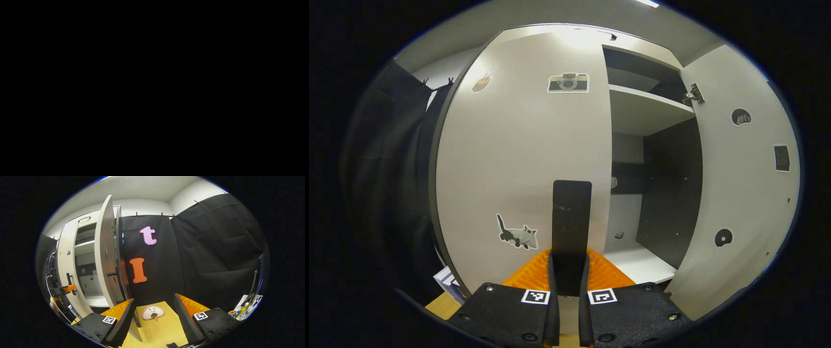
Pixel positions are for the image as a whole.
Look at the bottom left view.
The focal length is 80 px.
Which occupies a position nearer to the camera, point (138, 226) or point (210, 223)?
point (210, 223)

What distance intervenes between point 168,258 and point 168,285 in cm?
39.3

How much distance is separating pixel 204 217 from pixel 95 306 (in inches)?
53.53

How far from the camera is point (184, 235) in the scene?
968mm

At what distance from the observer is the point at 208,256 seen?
0.68 meters

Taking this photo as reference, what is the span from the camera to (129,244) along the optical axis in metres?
0.86

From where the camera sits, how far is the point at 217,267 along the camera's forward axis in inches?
23.09

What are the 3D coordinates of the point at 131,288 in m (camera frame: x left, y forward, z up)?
(0.247, 0.853, -0.347)

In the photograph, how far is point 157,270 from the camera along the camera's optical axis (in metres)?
0.95

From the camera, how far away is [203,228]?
64.9cm

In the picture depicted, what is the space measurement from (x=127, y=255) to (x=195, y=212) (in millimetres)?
1017

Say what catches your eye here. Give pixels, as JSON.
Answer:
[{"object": "wooden table", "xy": [156, 327]}]

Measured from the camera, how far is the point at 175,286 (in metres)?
1.00

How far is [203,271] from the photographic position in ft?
2.49

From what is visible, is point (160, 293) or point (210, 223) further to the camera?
point (160, 293)

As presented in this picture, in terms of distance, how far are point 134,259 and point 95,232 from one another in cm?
72.3

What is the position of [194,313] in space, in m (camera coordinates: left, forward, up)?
(-0.052, 0.066, -0.071)

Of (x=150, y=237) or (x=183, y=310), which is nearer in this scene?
(x=183, y=310)
